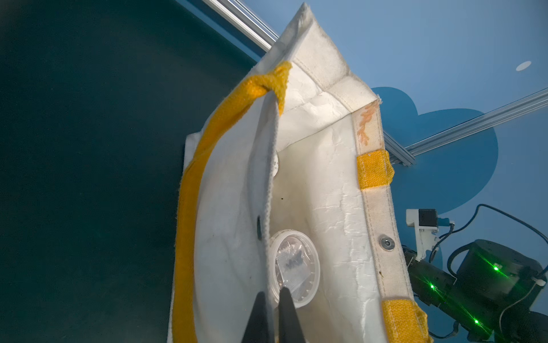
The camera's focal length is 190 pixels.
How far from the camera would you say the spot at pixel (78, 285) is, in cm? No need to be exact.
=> The spot at pixel (78, 285) sits about 20 cm away.
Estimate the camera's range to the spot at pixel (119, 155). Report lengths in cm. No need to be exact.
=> Approximately 25 cm.
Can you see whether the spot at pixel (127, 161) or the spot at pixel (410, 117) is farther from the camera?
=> My answer is the spot at pixel (410, 117).
